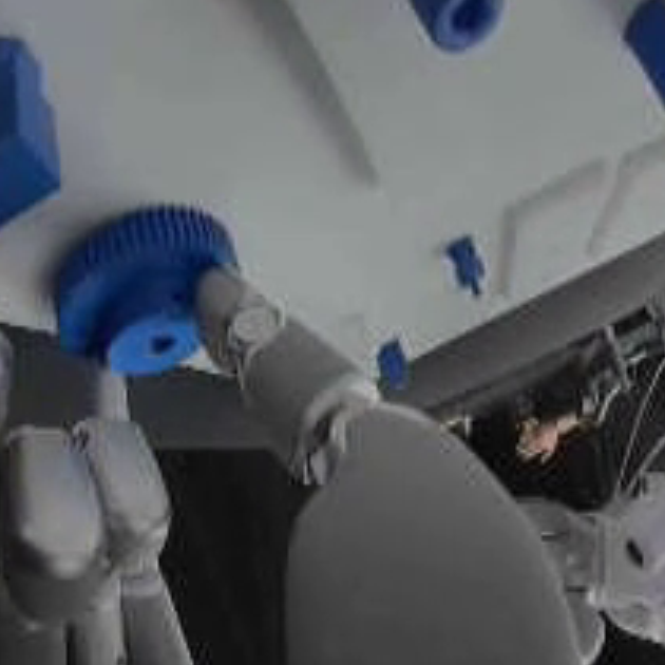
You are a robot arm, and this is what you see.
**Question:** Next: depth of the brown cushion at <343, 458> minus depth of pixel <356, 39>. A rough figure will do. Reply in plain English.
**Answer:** This photo doesn't show any brown cushion.

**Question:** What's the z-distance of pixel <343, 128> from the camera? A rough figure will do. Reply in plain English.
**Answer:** Pixel <343, 128> is at a depth of 5 in.

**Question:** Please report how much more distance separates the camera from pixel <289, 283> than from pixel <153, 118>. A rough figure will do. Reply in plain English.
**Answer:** The additional distance from the camera to pixel <289, 283>, beyond pixel <153, 118>, is 4 in.

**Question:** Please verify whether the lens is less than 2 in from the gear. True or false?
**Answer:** false

